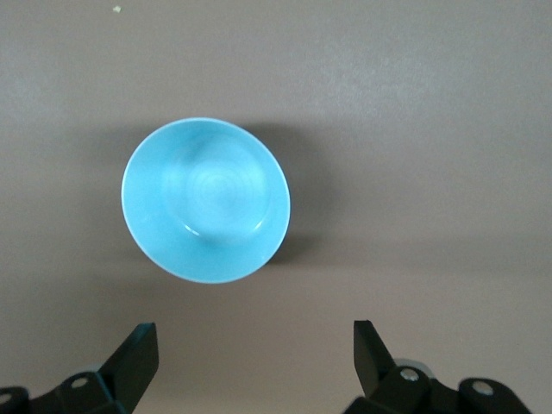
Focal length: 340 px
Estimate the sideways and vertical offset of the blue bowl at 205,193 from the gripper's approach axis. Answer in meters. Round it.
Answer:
Go 0.05 m to the left and 0.06 m up.
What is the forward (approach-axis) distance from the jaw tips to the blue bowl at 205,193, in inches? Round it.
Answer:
5 in forward.
